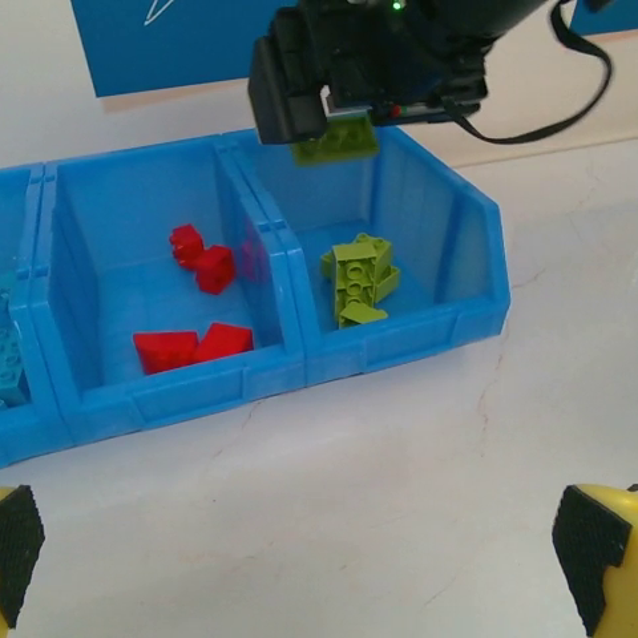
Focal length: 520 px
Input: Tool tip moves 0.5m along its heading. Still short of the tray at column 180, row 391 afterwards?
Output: nope
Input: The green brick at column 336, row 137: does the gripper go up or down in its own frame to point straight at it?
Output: up
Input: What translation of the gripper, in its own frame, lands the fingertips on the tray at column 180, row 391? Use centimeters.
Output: left: 7cm, down: 11cm and forward: 20cm
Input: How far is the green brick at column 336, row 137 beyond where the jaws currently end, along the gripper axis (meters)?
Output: 0.25m
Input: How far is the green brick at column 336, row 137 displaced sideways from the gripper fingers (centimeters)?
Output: right: 3cm
